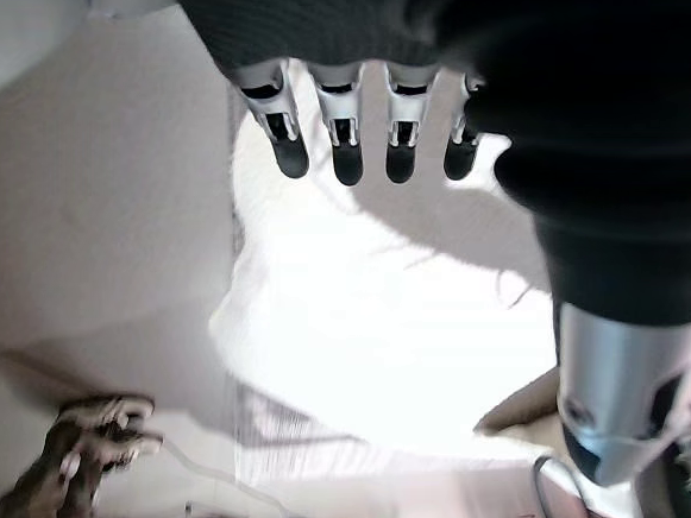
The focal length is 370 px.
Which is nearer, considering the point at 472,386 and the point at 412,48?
the point at 412,48

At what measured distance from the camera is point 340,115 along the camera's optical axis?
6.71 inches

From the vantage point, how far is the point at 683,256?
64 mm

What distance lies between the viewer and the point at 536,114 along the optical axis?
0.06 metres

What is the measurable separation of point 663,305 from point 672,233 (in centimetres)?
1.9

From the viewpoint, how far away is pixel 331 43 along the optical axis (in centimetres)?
7.6

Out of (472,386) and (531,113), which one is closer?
(531,113)

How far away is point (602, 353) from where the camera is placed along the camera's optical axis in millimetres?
86

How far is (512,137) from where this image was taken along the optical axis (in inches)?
2.62

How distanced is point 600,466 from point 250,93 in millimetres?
162

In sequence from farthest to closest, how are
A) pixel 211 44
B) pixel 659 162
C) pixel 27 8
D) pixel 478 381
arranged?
pixel 478 381 > pixel 27 8 > pixel 211 44 > pixel 659 162

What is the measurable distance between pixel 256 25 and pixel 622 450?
0.14m

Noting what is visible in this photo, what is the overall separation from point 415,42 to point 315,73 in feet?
0.26

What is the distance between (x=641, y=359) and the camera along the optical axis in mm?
82

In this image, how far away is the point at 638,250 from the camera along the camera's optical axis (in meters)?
0.07

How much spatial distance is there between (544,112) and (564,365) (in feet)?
0.24

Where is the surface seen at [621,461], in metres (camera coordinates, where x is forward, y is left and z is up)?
(0.110, -0.085, -0.062)

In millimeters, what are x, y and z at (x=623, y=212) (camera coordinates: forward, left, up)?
(62, -47, 8)

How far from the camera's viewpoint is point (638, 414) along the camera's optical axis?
94 millimetres

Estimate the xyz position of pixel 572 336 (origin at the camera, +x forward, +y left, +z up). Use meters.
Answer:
(0.090, -0.056, -0.019)

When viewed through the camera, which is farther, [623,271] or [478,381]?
[478,381]

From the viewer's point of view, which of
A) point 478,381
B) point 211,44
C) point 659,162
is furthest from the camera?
point 478,381

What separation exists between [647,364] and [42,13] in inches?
10.03
